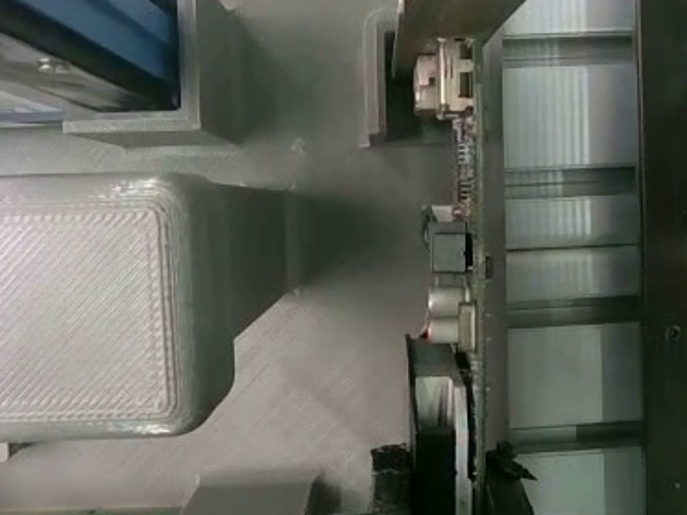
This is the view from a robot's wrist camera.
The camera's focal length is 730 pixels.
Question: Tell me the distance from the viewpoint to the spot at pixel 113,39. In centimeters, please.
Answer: 14.6 centimeters

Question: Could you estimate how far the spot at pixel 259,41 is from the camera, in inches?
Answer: 8.4 inches

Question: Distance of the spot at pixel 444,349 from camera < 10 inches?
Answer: yes

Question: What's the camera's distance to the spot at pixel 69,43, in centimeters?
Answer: 12.9 centimeters

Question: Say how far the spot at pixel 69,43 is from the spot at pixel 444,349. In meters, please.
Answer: 0.093 meters

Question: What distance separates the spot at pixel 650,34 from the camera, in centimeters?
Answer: 19.3 centimeters

